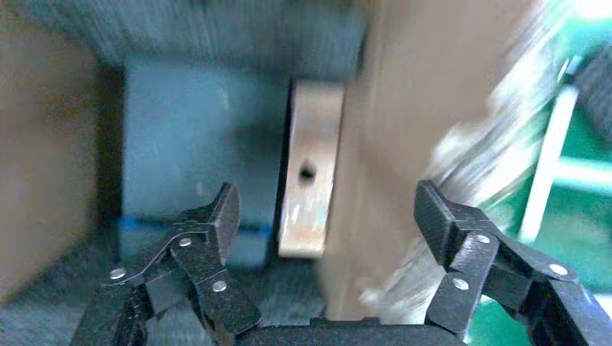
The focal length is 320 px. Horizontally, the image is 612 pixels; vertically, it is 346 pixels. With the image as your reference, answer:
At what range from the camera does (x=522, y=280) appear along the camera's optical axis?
0.319ft

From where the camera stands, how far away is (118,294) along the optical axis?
0.09 m

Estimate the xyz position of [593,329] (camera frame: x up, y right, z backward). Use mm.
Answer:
(-37, 69, -76)

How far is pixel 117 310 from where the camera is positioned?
0.08 m

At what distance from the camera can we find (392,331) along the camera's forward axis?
0.236 feet

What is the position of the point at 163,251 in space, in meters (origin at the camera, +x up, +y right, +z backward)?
(-0.025, -0.048, -0.104)

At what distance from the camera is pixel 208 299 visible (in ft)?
0.27

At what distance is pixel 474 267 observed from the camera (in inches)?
3.63

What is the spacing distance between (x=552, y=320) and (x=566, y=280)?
0.041 feet

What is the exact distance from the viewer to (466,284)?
86 mm

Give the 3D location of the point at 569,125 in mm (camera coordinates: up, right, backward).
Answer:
(56, 287, -343)

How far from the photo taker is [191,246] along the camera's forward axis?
10.3cm

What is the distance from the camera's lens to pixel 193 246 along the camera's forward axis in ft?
0.34
